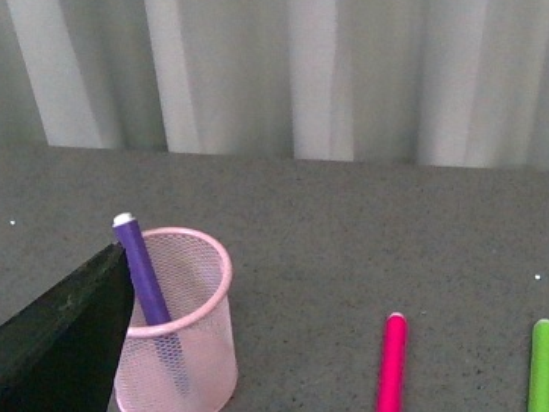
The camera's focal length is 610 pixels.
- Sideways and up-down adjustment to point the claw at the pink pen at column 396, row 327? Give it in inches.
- right: 1.8 inches, then down: 10.8 inches
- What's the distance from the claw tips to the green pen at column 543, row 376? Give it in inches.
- 14.1 inches
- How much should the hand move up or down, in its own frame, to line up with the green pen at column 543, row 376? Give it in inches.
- down: 10.7 inches
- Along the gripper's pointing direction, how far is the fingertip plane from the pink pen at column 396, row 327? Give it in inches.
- 9.1 inches
